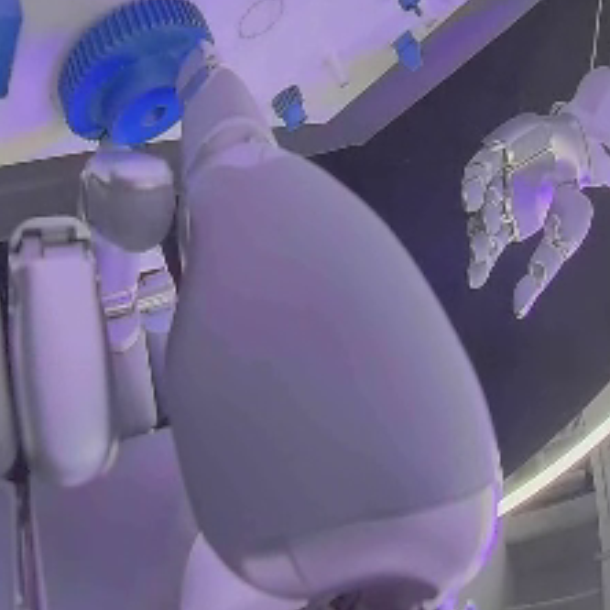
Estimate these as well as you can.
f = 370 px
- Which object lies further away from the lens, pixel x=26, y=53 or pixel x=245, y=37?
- Pixel x=245, y=37.
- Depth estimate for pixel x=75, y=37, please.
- 3.4in.
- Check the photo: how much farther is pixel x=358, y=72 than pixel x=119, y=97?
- 8.1in.
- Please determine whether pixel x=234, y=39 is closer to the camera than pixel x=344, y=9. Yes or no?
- Yes.
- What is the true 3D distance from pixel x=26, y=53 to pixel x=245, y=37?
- 4.1in.
